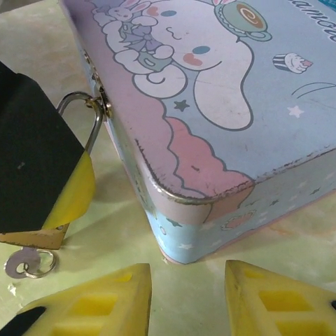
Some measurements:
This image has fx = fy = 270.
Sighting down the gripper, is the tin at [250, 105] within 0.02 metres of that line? No.
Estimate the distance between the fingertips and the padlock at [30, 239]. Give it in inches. approx 3.2 inches
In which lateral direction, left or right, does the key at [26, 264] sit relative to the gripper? It's left for the key at [26, 264].
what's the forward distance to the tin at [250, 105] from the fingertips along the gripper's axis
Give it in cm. The tin at [250, 105] is 2.7 centimetres ahead.
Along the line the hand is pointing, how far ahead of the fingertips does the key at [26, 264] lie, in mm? 33 millimetres in the pointing direction.
